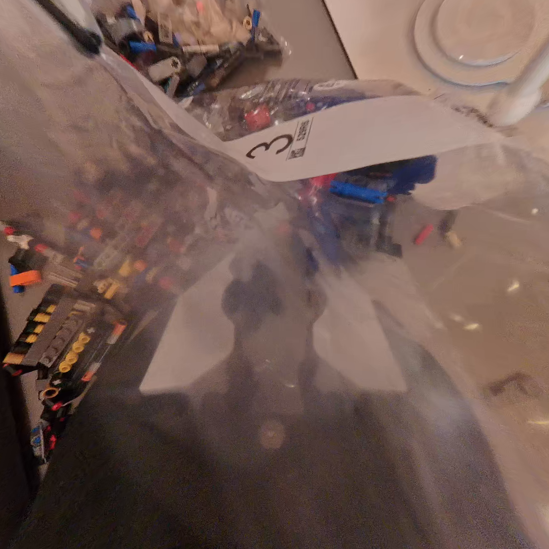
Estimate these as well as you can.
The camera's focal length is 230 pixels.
Give me the range from the camera to point 41,261.
~0.185m
what depth is point 321,355 at
~0.071m
does point 223,386 sit closer to the lens than point 428,321 does
Return a boolean.
true
